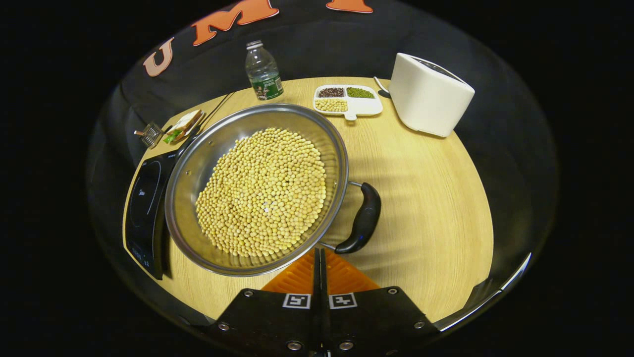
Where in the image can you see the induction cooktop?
(144, 198)

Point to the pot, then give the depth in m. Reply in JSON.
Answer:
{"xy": [257, 188], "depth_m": 0.213}

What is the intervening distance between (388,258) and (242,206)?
211 mm

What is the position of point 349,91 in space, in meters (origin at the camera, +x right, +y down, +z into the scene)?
(0.082, -0.265, 0.344)

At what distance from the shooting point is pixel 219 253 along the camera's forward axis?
0.156 m

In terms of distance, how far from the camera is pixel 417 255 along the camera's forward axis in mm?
162

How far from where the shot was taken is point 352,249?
0.156 m

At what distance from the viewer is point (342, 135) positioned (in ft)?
0.930

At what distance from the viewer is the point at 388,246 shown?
17.6 cm

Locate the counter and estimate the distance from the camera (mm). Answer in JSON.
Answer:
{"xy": [426, 198], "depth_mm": 203}

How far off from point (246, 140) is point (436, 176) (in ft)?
1.123

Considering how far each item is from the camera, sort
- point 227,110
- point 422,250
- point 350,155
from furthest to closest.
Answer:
point 227,110, point 350,155, point 422,250

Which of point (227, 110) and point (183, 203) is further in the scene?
point (227, 110)

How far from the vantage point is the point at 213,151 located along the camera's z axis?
0.241 metres

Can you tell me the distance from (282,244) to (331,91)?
0.407 m

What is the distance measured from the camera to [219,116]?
0.393 meters

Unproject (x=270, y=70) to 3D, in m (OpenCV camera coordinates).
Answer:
(-0.094, -0.249, 0.229)

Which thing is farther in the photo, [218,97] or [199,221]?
[218,97]

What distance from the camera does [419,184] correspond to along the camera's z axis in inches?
8.52

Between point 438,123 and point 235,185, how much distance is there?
390mm
